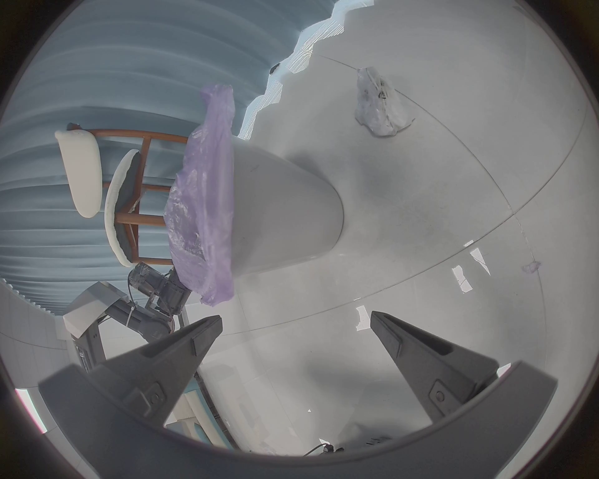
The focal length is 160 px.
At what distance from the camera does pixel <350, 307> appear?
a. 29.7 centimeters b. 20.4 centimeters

a

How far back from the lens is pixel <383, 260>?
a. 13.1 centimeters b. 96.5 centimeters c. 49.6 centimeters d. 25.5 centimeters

d

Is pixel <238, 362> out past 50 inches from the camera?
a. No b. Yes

a

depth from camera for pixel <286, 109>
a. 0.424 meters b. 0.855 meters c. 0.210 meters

a

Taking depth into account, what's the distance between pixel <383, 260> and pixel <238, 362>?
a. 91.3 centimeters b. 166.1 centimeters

a

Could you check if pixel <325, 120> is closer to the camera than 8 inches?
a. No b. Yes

a

